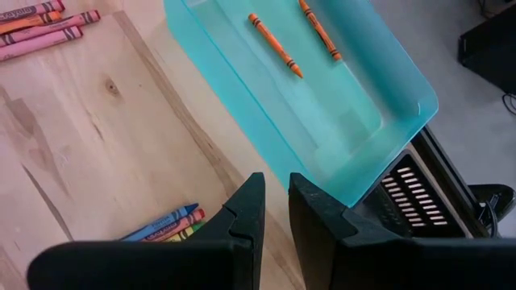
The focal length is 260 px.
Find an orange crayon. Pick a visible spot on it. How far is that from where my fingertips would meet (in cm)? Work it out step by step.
Where the fingertips would meet: at (281, 187), depth ~ 10.9 cm
Orange crayon: at (272, 41), depth ~ 29.3 cm
Ahead = object depth - fingertip depth = 29.3 - 10.9 = 18.4 cm
Right of the fingertips ~ 0.8 cm
Down from the fingertips ~ -13.2 cm
Straight-line distance = sqrt(ahead**2 + right**2 + down**2) = sqrt(18.4**2 + 0.8**2 + (-13.2)**2) = 22.7 cm
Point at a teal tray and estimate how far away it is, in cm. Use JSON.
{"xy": [330, 123], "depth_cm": 30.2}
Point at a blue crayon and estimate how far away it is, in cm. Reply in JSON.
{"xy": [183, 212], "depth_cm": 22.1}
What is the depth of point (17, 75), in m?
0.208
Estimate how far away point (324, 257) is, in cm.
6.9
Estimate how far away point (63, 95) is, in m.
0.216
